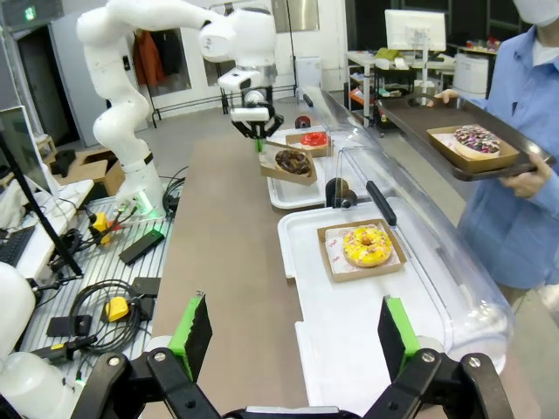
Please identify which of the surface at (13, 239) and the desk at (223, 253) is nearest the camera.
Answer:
The desk at (223, 253).
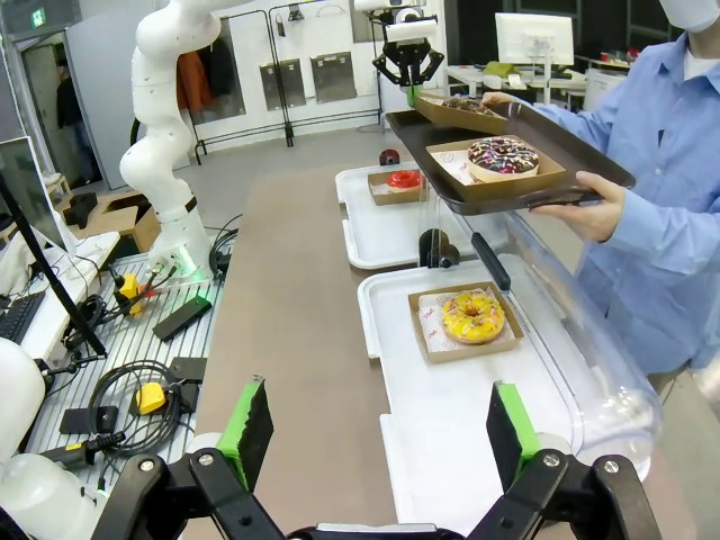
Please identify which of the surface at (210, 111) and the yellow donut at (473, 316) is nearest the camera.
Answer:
The yellow donut at (473, 316).
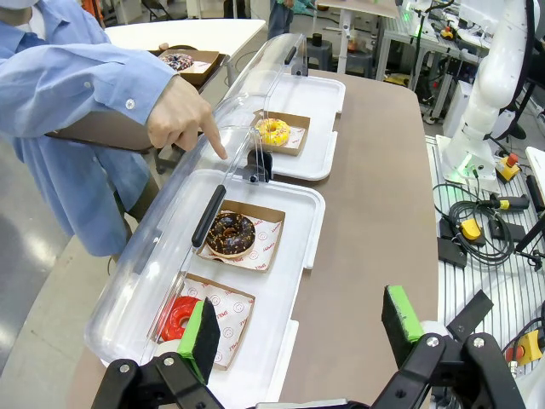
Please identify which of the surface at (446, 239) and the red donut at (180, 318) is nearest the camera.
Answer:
The red donut at (180, 318).
